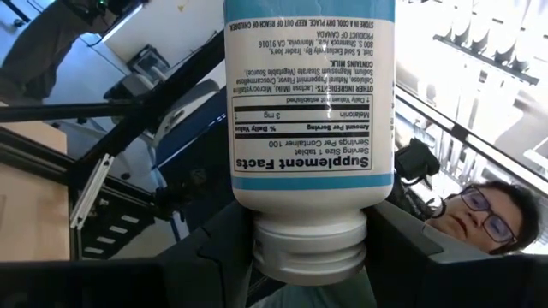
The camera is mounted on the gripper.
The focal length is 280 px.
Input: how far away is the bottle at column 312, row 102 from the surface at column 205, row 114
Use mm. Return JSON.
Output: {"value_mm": 2856}
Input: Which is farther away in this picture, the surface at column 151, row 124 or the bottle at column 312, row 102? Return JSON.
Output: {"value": "surface at column 151, row 124"}
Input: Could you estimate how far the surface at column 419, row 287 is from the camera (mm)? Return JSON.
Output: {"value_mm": 62}
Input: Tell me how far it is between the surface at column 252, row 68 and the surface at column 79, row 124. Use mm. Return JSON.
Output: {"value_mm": 2597}
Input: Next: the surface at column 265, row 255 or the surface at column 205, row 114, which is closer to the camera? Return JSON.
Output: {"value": "surface at column 265, row 255"}
